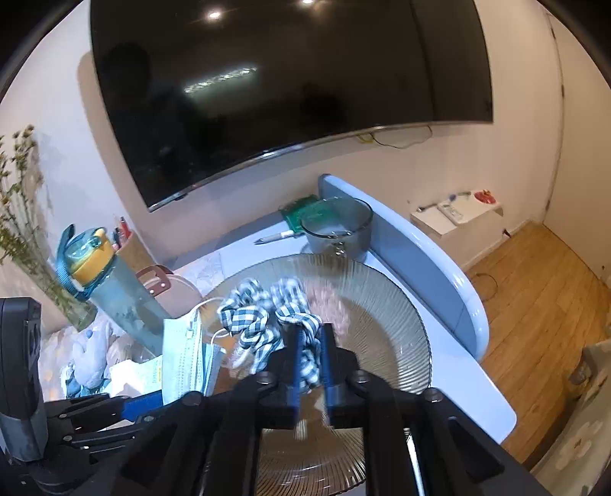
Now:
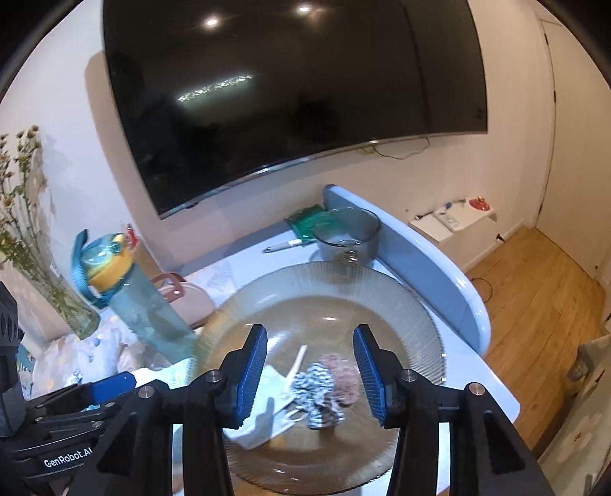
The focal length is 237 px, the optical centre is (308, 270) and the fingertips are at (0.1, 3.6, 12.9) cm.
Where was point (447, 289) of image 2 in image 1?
[443, 286]
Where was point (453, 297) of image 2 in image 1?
[449, 295]
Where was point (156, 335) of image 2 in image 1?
[145, 328]
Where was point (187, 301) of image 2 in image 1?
[173, 294]
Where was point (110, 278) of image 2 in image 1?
[91, 271]
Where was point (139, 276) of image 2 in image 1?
[123, 269]
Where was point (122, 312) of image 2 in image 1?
[105, 305]
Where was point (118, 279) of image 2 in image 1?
[100, 272]
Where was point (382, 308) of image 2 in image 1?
[370, 304]
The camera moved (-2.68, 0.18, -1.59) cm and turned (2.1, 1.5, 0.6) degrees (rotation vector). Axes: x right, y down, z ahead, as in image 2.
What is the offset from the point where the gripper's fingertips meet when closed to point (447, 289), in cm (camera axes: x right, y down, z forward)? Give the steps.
In image 1: (443, 286)
Lens distortion: too large to triangulate
Depth: about 26.3 cm
Right of the camera: about 17.8 cm
Down from the camera: about 2.5 cm
From the fingertips = (right, down, depth) - fingertips = (17.8, 2.5, 26.3) - (0.1, 3.6, 12.9) = (17.7, -1.1, 13.4) cm
If I closed now, would that point be between the fingertips? no
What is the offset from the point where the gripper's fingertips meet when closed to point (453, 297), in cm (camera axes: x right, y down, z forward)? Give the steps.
In image 1: (449, 295)
Lens distortion: too large to triangulate
Depth: about 25.7 cm
Right of the camera: about 18.4 cm
Down from the camera: about 3.4 cm
From the fingertips = (right, down, depth) - fingertips = (18.4, 3.4, 25.7) - (0.1, 3.6, 12.9) = (18.3, -0.2, 12.8) cm
If I closed now, would that point be between the fingertips? no
